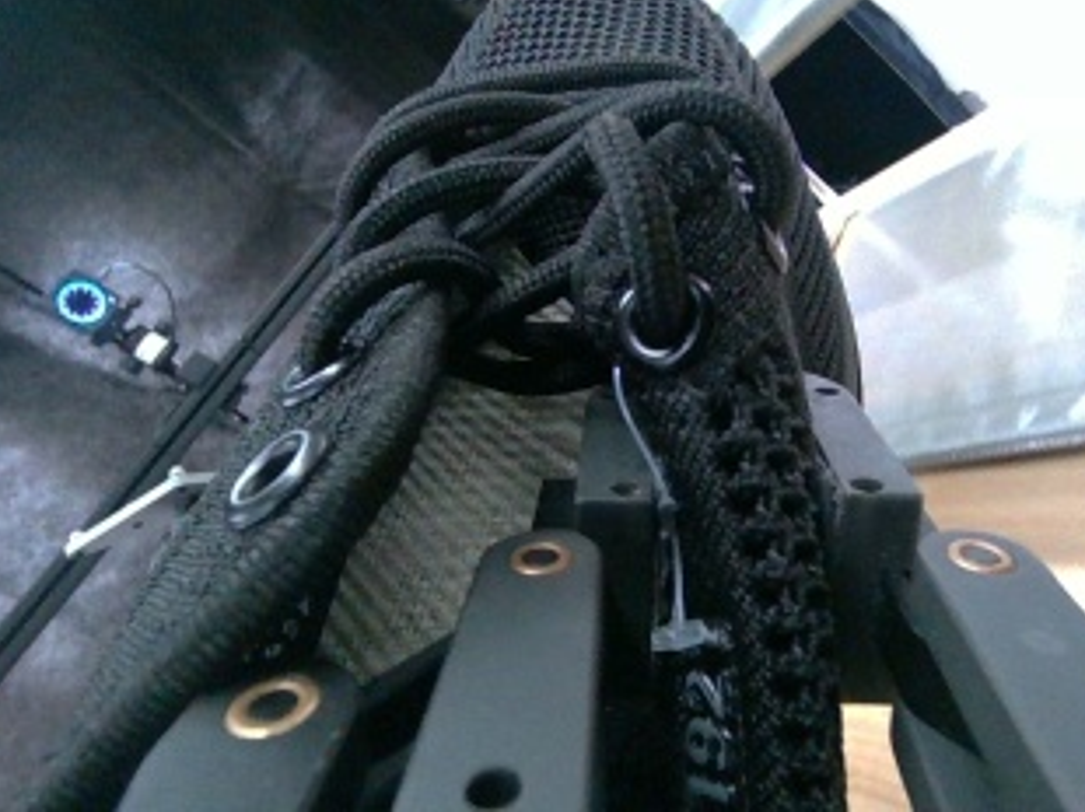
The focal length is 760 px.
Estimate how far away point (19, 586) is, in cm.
106.4
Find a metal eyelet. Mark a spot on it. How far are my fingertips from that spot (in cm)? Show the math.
Where the fingertips would meet: pixel (705, 450), depth ~ 11.2 cm
Metal eyelet: pixel (285, 463), depth ~ 7.9 cm
Forward = object depth - fingertip depth = 7.9 - 11.2 = -3.3 cm
Right of the fingertips ~ -4.6 cm
Down from the fingertips ~ -0.1 cm
Total distance = sqrt(forward**2 + right**2 + down**2) = sqrt((-3.3)**2 + (-4.6)**2 + (-0.1)**2) = 5.7 cm
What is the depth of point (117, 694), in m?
0.064
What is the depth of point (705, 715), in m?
0.077
